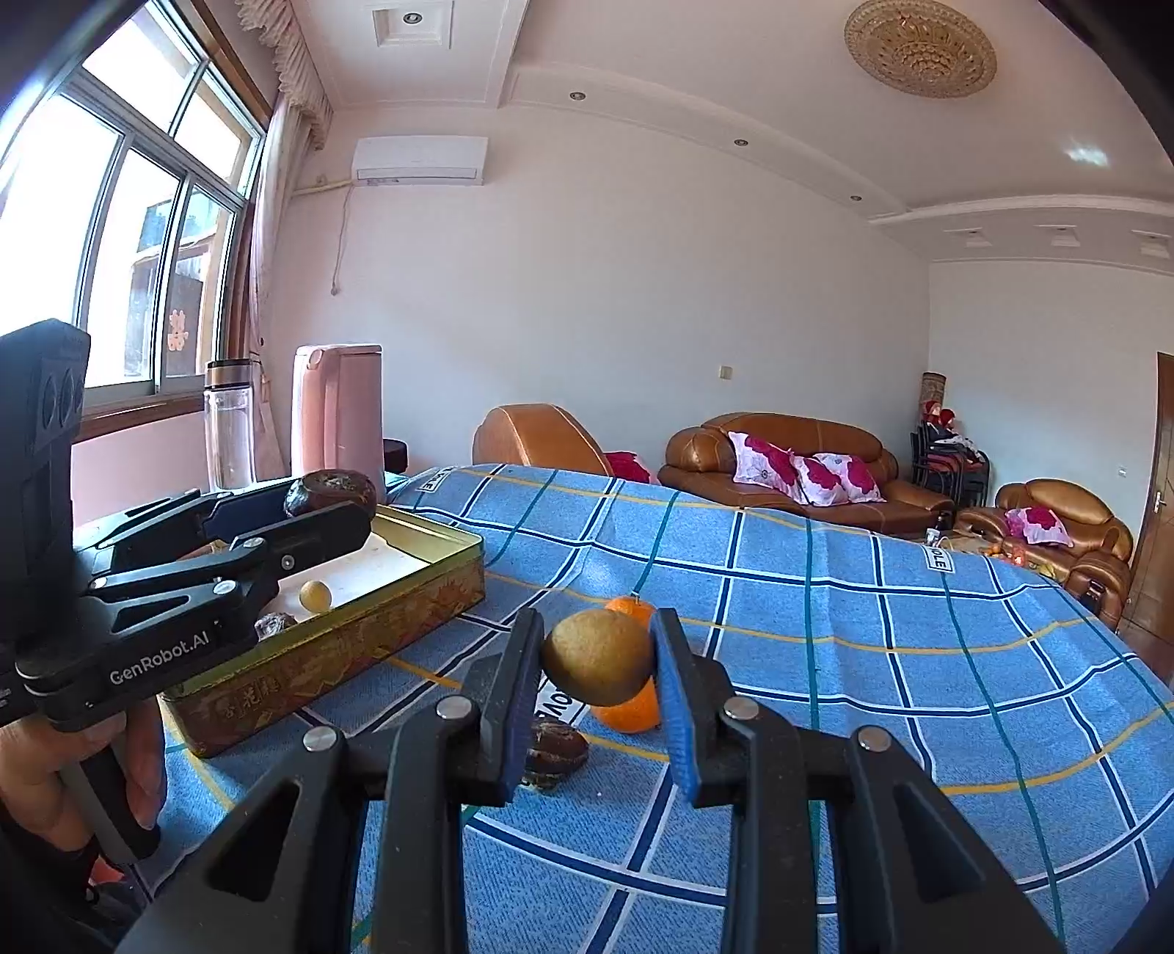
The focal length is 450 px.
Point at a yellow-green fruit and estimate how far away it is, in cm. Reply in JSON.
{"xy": [596, 654], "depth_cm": 10.2}
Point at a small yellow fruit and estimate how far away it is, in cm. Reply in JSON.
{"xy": [315, 597], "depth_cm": 29.7}
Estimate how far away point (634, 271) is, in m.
2.538
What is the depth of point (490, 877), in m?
0.132
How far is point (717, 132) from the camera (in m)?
2.177
